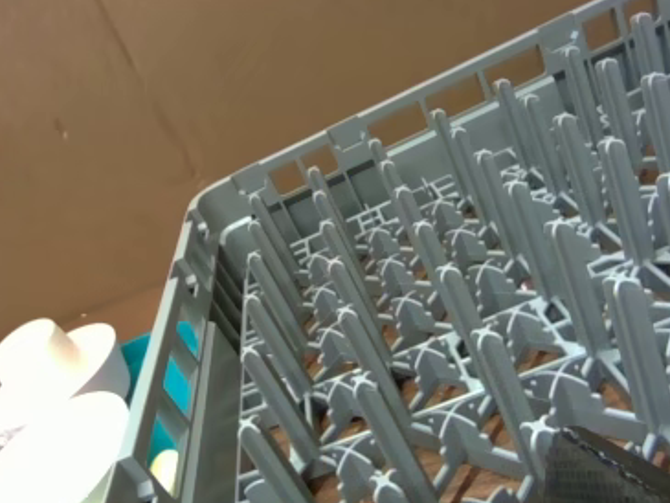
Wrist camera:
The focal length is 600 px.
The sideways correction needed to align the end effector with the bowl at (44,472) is 137 mm to the left.
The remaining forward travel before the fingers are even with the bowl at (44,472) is 207 mm.
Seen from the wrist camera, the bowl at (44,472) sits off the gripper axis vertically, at 220 mm down.
